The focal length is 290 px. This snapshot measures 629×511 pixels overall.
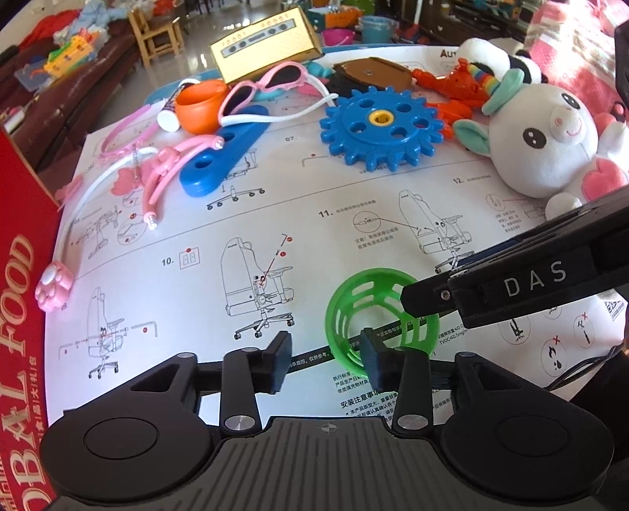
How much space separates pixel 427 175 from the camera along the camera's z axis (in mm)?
255

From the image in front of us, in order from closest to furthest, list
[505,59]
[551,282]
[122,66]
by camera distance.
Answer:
[551,282] < [505,59] < [122,66]

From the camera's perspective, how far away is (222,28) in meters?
2.166

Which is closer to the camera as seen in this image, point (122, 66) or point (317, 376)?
point (317, 376)

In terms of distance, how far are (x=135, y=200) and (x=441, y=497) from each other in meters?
0.318

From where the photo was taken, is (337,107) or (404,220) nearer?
(404,220)

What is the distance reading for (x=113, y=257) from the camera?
214 millimetres

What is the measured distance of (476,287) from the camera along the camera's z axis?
87 millimetres

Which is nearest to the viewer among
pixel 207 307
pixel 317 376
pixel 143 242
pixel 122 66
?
pixel 317 376

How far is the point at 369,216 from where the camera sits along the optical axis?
0.230 m

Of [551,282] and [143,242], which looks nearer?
[551,282]

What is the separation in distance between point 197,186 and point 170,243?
2.17 inches

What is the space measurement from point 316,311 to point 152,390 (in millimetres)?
127

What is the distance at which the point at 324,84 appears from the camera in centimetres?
31.4

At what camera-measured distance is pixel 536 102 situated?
0.602ft

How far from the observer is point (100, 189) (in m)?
0.261

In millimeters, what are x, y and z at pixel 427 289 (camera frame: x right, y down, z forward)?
(46, 10, 131)

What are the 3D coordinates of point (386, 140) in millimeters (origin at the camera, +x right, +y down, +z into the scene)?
(54, -116, 248)

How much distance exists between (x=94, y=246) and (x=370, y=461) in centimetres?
29.9

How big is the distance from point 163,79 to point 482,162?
84.28 inches

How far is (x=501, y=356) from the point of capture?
17.2 cm

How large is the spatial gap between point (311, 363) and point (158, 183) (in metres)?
0.225

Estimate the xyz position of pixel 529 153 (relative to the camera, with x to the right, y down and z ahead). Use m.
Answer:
(0.177, -0.099, 0.198)
